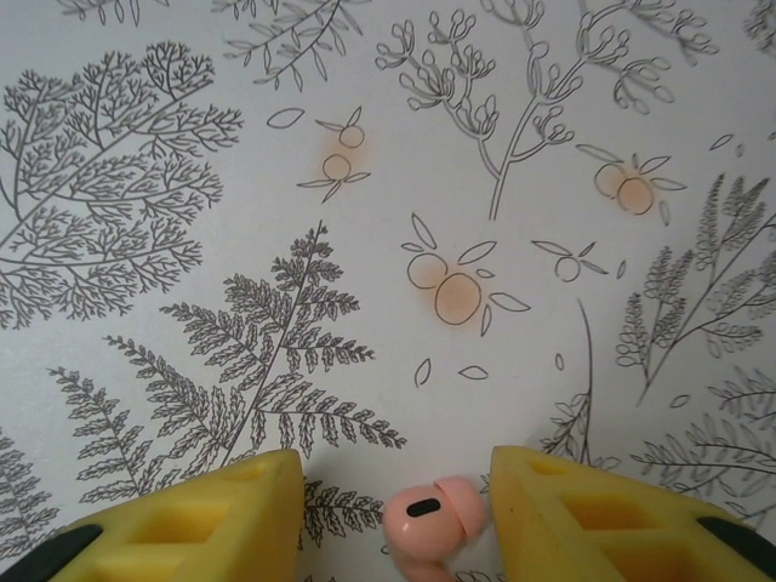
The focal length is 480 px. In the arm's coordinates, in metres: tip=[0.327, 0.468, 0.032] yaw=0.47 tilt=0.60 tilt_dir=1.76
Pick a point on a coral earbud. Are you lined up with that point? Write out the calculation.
Coral earbud: at (433, 520)
Spot straight below the gripper: (385, 456)
Gap right in the picture ~ 0.008 m
Gap up in the picture ~ -0.012 m
Picture right, in the arm's axes = (cos(yaw), sin(yaw)) = (cos(0.47), sin(0.47)) = (0.892, 0.453)
Picture up, in the arm's axes = (-sin(yaw), cos(yaw)) = (-0.453, 0.892)
Move = gap right * picture right + gap up * picture up = 0.008 * (0.892, 0.453) + (-0.012) * (-0.453, 0.892) = (0.013, -0.007) m
Target = tip + move = (0.327, 0.468) + (0.013, -0.007) = (0.340, 0.461) m
Distance to move = sqrt(0.013**2 + (-0.007)**2) = 0.015 m
Lined up (within 0.02 m)? 0.015 < 0.02, so yes
